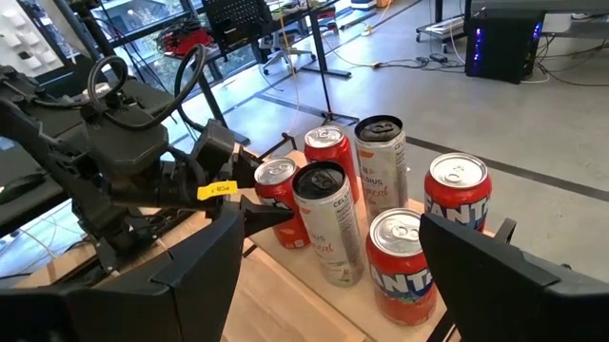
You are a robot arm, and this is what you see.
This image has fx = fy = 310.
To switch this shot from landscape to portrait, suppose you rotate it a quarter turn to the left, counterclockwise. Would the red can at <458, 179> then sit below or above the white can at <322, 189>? Above.
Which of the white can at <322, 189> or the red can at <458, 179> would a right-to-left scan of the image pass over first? The red can.
